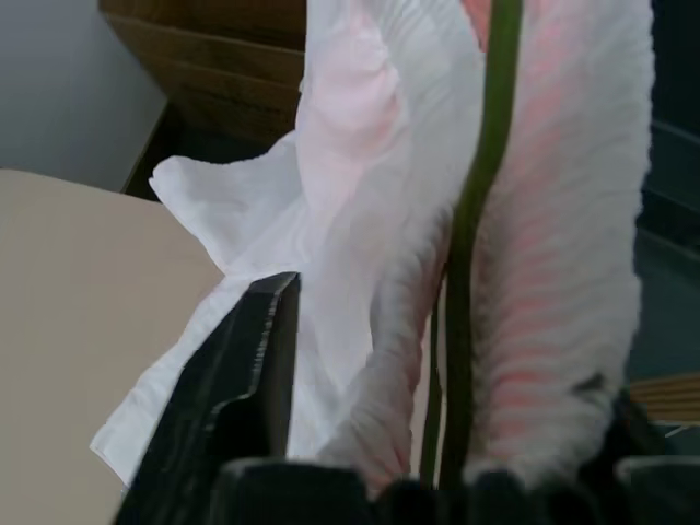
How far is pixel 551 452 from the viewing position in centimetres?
7.2

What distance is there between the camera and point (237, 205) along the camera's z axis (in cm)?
28.6

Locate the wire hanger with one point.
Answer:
[464, 230]

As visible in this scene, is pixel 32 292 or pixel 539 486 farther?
pixel 32 292

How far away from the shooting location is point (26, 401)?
0.282 metres

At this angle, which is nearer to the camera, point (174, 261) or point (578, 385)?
point (578, 385)

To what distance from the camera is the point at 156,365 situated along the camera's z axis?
10.72 inches

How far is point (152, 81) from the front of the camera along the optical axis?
1.041 metres

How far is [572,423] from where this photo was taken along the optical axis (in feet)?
0.243

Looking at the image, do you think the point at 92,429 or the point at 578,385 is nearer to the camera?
the point at 578,385

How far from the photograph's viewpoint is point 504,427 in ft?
0.265

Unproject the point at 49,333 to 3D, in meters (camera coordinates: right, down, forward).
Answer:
(-0.207, 0.052, 0.300)

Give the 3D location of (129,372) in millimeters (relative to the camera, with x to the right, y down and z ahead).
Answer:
(-140, 74, 280)

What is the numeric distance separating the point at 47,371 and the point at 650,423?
336 millimetres

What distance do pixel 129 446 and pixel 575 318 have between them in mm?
267

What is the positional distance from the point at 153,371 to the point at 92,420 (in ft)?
0.167

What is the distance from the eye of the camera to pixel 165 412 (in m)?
0.066

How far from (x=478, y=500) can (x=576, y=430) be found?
2.8 cm
